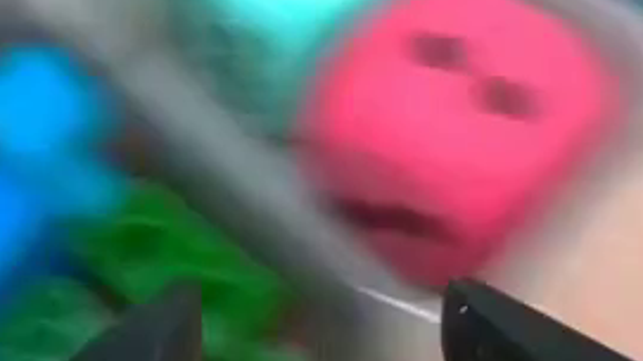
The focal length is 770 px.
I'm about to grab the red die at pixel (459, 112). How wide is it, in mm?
97 mm.
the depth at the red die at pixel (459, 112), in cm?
24.0 cm.
